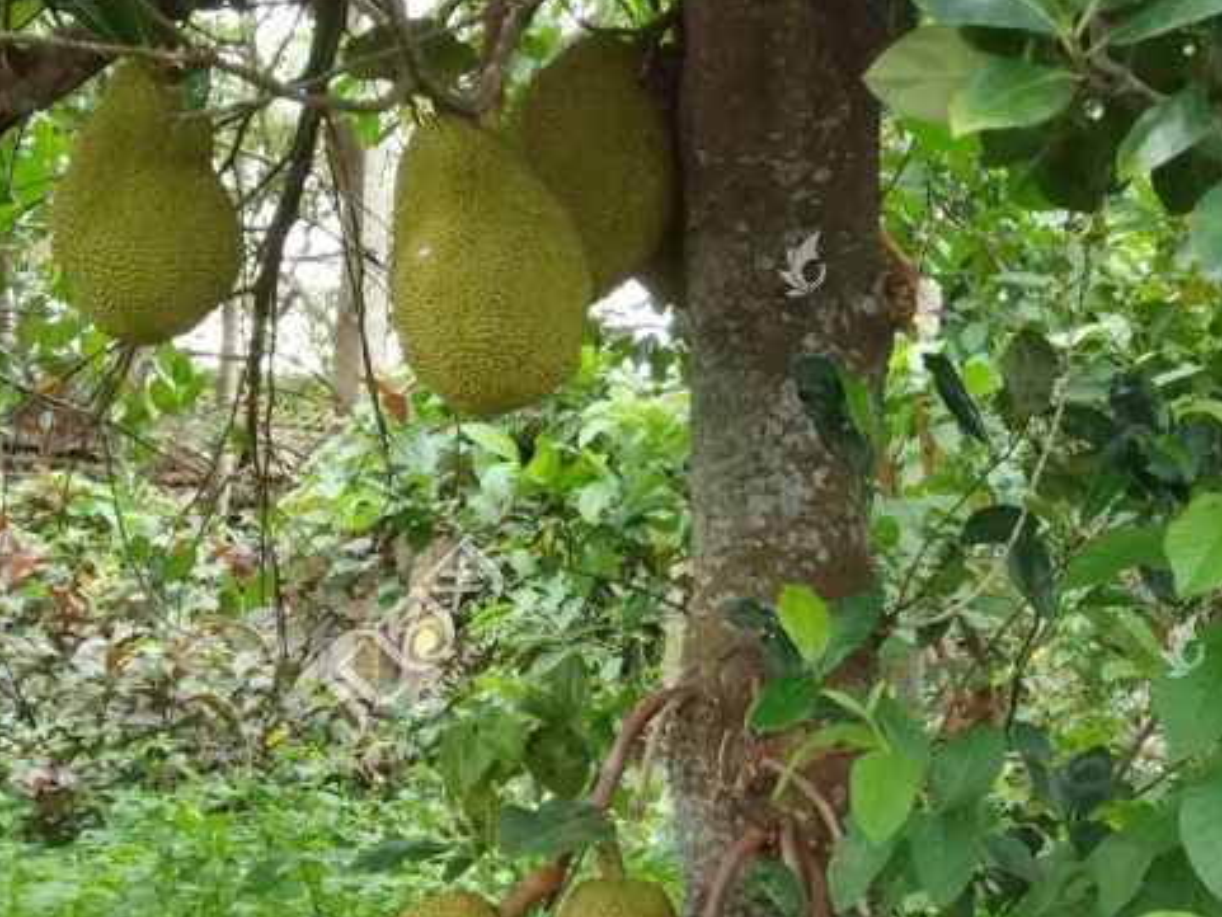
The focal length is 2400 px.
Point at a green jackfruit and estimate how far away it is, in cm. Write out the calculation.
Position in the image: (483, 273)
Endpoints: (448, 118), (517, 407)
Size in pixels = √((517 − 448)² + (407 − 118)²) = 297 px
Physical size ≈ 33.5 cm
Distance = focal length × physical size / size in pixels = 2400 × 33.5 / 297 = 270.7 cm
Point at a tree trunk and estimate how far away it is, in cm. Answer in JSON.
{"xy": [743, 387], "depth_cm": 283.2}
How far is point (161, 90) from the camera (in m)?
2.903
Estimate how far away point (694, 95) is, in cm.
283.0
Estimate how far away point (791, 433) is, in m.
2.812
